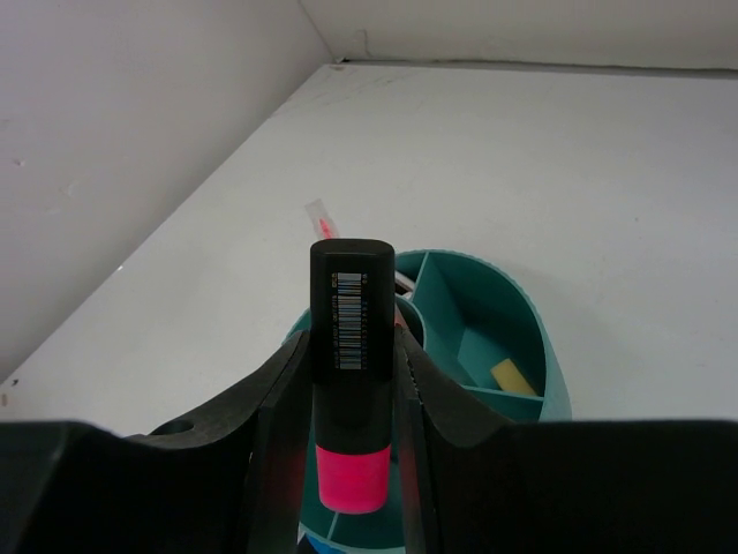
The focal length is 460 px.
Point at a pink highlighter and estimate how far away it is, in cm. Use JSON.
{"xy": [352, 270], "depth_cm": 12.7}
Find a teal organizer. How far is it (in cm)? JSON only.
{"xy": [467, 312], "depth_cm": 28.0}
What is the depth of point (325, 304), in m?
0.13
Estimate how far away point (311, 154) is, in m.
0.58
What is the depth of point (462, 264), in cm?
23.9
